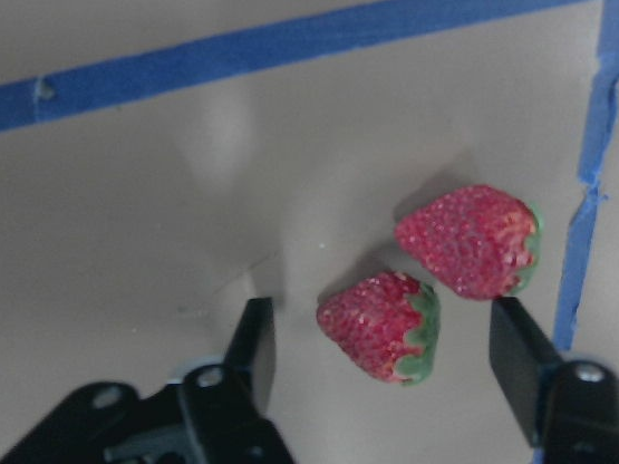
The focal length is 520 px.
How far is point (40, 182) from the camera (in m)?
0.12
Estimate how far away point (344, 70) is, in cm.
12.3
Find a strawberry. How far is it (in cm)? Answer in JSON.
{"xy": [383, 321], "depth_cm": 14.3}
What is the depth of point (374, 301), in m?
0.15
